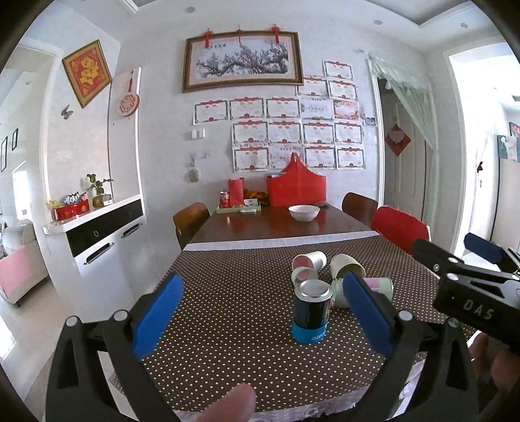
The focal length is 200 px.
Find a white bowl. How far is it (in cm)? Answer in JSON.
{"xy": [302, 213], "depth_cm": 99.2}
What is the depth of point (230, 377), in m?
0.240
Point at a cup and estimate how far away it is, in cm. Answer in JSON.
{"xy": [315, 260], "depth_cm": 50.3}
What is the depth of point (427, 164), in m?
1.676
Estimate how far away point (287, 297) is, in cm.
44.4
